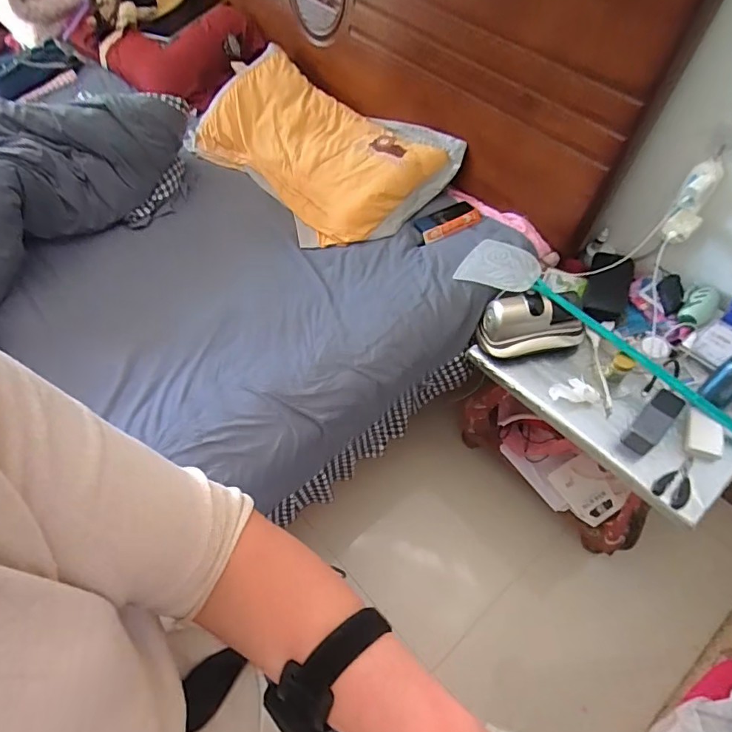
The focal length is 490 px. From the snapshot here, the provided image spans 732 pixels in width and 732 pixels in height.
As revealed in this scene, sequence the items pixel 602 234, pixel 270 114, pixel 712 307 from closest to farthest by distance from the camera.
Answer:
pixel 712 307 < pixel 602 234 < pixel 270 114

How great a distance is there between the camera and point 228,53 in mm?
1501

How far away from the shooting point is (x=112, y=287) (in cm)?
124.4

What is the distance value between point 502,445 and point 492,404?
15.4 cm

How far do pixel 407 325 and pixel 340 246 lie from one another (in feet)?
0.96

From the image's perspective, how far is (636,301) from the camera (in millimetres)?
1099

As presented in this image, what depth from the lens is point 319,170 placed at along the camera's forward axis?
1230 millimetres

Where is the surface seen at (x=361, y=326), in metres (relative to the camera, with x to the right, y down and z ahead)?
(-0.011, -0.086, 1.077)

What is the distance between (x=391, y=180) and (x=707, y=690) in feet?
4.35

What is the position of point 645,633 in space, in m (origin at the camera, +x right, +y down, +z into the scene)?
(0.832, 0.798, 1.418)

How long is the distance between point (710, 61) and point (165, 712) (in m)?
1.18

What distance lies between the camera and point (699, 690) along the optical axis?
102.1 centimetres

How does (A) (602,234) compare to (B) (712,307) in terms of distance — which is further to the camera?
(A) (602,234)

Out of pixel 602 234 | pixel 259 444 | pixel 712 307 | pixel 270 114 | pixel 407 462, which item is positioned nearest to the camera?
pixel 259 444

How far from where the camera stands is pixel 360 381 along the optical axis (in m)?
0.99

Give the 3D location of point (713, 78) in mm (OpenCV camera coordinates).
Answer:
(608, -503, 893)

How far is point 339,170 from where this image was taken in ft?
3.99

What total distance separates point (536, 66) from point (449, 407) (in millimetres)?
844

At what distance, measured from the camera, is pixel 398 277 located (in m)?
1.11

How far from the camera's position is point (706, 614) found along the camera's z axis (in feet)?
4.37

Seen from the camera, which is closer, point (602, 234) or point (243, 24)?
point (602, 234)

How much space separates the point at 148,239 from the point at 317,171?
1.524ft

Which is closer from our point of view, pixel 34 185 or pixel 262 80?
pixel 34 185
